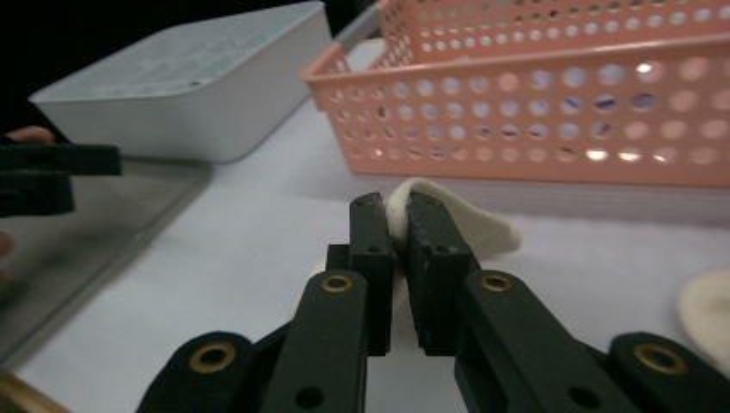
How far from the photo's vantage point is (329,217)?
0.259 metres

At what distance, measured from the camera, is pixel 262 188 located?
310 millimetres

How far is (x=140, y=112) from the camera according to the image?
344 mm

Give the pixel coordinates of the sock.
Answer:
[465, 226]

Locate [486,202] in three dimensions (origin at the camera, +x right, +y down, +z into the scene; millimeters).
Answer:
(75, -2, 229)

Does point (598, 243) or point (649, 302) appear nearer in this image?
point (649, 302)

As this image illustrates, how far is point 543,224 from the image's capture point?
20.4cm

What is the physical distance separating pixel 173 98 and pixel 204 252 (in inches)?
5.43

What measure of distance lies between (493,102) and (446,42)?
0.695 ft

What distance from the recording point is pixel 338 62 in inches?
11.05

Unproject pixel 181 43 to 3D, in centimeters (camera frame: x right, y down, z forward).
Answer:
(-28.2, -25.2, 57.6)

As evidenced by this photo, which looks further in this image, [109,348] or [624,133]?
[109,348]

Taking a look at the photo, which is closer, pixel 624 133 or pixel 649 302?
pixel 649 302

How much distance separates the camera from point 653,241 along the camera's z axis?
0.178m

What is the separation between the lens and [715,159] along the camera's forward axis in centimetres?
18.0

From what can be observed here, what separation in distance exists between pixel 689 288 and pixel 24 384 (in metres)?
0.348

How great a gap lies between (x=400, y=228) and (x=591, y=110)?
15.0 centimetres

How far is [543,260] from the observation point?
0.187m
